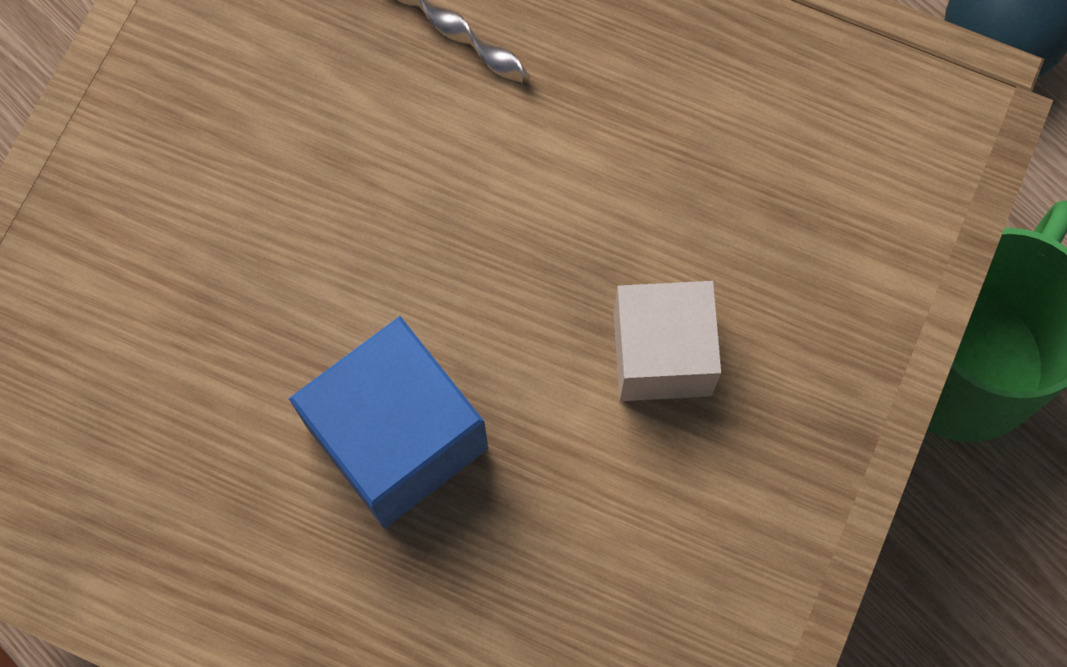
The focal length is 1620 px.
Could you check which is nearer to the camera, the block @ (392, 421) or the mug @ (1011, 338)?
Options: the block | the mug

the block

closest to cam between the spot at pixel (848, 416) and the spot at pixel (859, 620)?
Options: the spot at pixel (848, 416) | the spot at pixel (859, 620)

the spot at pixel (848, 416)

Report the point-to-point distance between the spot at pixel (165, 270) and the block @ (392, 421).
Options: 11 cm | 18 cm | 30 cm | 49 cm

11 cm

Length of the straight line joining the cube @ (666, 340) and the mug @ (1011, 338)?
Options: 66 cm | 38 cm

38 cm

Tell me how far it is between the spot at pixel (1039, 291) and the spot at pixel (848, 416).
Options: 63 cm | 31 cm | 15 cm | 131 cm

31 cm

What's the camera's distance to the spot at pixel (849, 575)?
Options: 196 cm | 52 cm | 101 cm

52 cm

